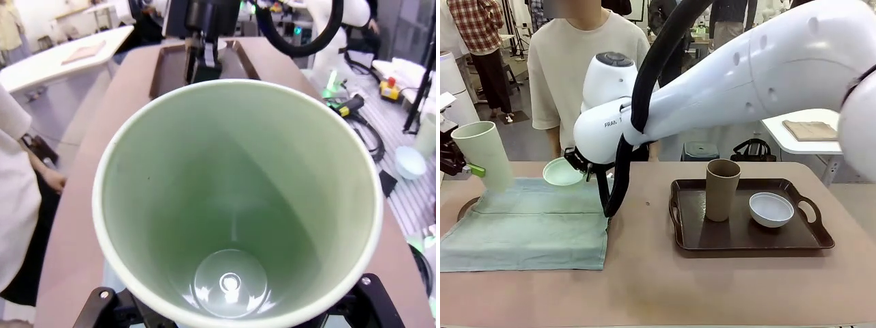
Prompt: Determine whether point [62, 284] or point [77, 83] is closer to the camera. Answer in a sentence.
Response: I'd say point [62, 284].

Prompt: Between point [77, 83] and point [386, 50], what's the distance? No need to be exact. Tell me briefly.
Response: Straight line: 4288 millimeters.

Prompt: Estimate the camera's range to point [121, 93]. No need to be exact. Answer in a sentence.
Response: The camera is 649 millimeters from point [121, 93].

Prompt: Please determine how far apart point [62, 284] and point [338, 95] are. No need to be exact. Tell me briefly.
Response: Estimated: 1007 millimeters.

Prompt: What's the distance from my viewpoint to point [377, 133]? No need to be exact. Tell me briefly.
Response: Looks like 704 millimeters.

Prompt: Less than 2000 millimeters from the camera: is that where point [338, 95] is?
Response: yes

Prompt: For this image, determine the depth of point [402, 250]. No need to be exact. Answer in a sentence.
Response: Its depth is about 304 millimeters.

